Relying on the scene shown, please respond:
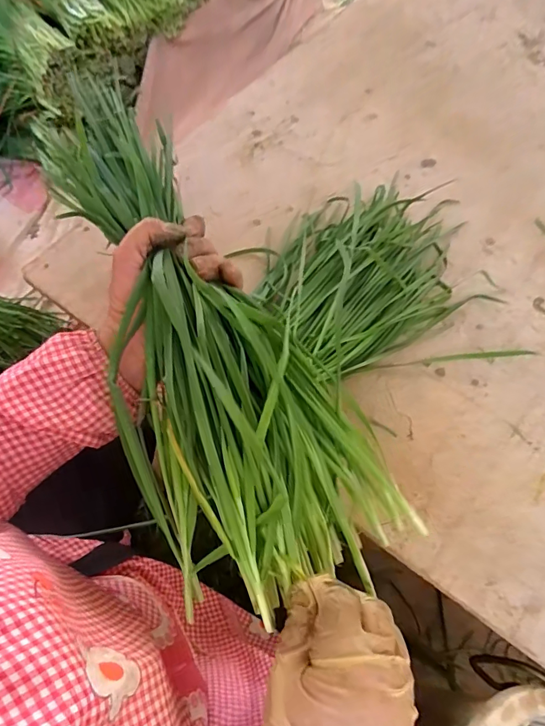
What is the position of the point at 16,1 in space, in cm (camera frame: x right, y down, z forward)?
(-57.6, -74.8, 106.7)

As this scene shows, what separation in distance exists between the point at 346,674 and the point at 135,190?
34.3cm

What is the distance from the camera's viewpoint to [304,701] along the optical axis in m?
0.19

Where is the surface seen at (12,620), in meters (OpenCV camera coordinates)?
(-0.122, 0.122, 0.162)

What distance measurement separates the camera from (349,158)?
75.1cm

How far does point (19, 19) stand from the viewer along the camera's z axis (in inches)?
41.90

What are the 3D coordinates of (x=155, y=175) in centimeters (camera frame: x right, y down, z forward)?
(-9.3, -12.8, 34.8)

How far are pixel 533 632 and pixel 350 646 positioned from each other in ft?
1.02

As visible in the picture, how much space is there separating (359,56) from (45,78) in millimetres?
679

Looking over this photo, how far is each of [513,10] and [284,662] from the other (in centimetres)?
114.1

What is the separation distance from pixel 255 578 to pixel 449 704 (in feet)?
1.33

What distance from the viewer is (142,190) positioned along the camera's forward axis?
343 millimetres

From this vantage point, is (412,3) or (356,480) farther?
(412,3)

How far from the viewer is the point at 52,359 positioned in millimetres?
291

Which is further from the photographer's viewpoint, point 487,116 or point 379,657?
point 487,116

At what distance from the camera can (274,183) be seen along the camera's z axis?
705 mm

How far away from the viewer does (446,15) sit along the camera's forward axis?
0.97 meters

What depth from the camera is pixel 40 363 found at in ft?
0.95

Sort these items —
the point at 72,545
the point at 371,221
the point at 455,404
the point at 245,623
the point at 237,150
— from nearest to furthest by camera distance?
the point at 72,545 < the point at 245,623 < the point at 455,404 < the point at 371,221 < the point at 237,150

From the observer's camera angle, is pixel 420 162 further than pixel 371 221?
Yes

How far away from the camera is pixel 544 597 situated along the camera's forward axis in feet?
1.40

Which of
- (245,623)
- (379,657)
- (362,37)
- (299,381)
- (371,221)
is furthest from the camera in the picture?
(362,37)
